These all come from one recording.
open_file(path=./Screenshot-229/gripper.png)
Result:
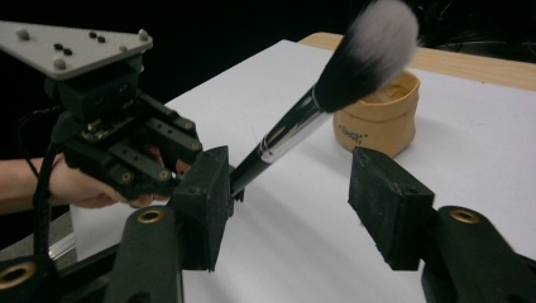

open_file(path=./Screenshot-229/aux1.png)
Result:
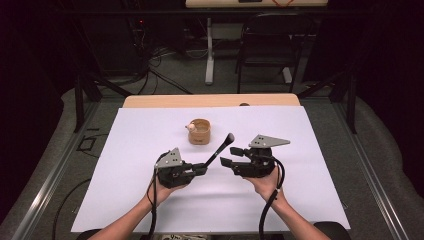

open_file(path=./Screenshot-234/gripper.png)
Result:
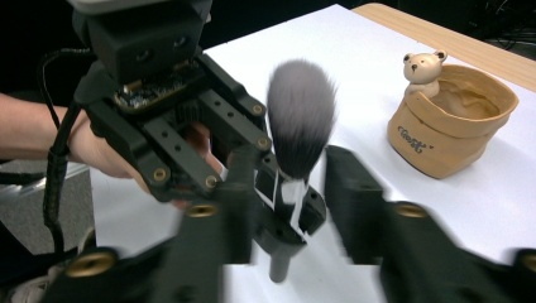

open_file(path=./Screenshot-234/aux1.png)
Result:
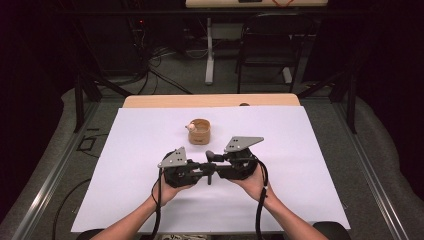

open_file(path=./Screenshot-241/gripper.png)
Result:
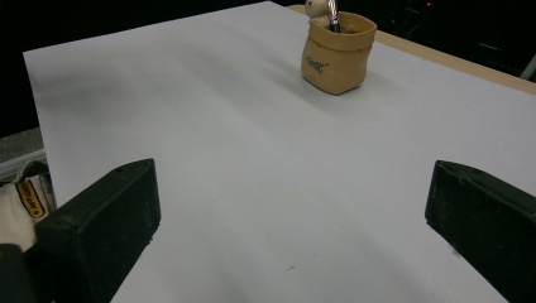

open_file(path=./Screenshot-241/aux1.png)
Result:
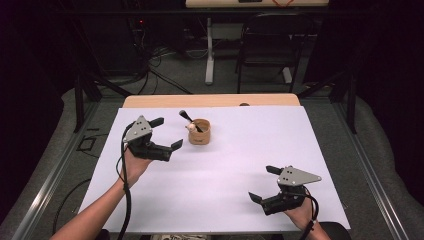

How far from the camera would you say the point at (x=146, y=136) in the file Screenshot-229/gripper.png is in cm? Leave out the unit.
20.7
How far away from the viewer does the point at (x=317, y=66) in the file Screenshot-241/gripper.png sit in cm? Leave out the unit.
33.4
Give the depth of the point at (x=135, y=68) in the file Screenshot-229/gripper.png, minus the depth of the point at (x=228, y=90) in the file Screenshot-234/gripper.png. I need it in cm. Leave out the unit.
2.6
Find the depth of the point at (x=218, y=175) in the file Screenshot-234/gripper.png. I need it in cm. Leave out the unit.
12.6
